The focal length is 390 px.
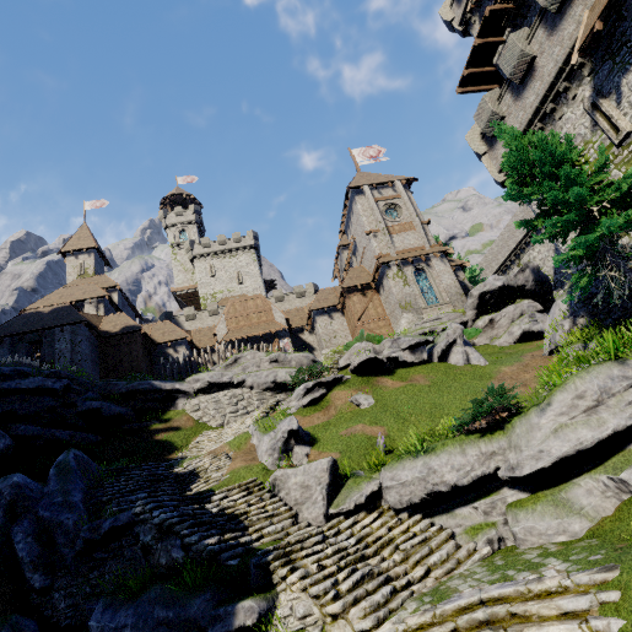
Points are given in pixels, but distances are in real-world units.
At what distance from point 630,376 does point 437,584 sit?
20.2 ft

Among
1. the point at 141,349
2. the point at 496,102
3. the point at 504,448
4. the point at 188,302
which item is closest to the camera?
the point at 504,448

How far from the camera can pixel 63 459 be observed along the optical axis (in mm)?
15772

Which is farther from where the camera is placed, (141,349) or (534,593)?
(141,349)

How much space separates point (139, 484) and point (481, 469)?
472 inches

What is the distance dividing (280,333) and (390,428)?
22.3 m

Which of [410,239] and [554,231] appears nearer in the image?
[554,231]

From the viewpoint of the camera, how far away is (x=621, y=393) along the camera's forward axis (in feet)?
27.2

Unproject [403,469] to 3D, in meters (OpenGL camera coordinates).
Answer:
(2.46, -4.28, -10.78)

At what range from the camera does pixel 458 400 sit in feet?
55.5

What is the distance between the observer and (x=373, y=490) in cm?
1124

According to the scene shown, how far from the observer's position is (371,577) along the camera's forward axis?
332 inches

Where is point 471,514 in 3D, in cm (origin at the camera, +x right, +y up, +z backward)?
(397, -504, -968)

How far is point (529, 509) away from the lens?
847cm

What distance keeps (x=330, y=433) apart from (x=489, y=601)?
34.0ft

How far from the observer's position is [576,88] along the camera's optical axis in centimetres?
1624

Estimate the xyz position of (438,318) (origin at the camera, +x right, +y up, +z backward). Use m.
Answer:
(9.49, -0.21, -29.58)

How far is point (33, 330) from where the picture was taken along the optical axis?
29171mm

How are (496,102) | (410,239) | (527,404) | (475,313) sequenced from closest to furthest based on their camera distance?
(527,404) → (496,102) → (475,313) → (410,239)

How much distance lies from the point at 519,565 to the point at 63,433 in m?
20.3

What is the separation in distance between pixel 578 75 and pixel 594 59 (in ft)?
2.73

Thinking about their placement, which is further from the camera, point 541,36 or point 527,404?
point 541,36

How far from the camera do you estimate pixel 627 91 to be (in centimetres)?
1420
